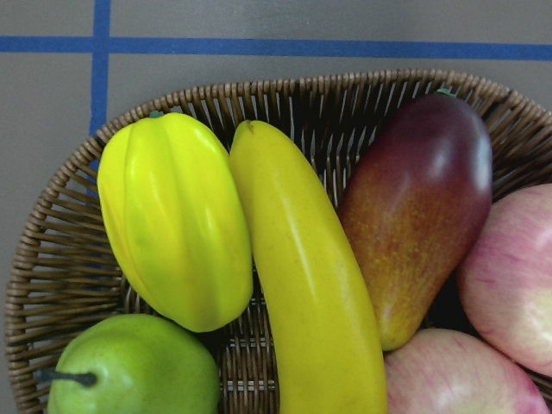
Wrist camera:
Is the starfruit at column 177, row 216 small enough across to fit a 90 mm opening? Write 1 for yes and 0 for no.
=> 1
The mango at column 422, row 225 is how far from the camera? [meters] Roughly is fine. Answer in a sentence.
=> The camera is separated from the mango at column 422, row 225 by 0.17 m.
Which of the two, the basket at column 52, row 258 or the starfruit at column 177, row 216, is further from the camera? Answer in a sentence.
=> Of the basket at column 52, row 258 and the starfruit at column 177, row 216, the camera is farther from the basket.
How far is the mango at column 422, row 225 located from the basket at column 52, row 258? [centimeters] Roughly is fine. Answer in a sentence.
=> The straight-line distance between the mango at column 422, row 225 and the basket at column 52, row 258 is 18 cm.
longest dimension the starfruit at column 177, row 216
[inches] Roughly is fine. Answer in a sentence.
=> The object referred to as the starfruit at column 177, row 216 is roughly 4 in long.
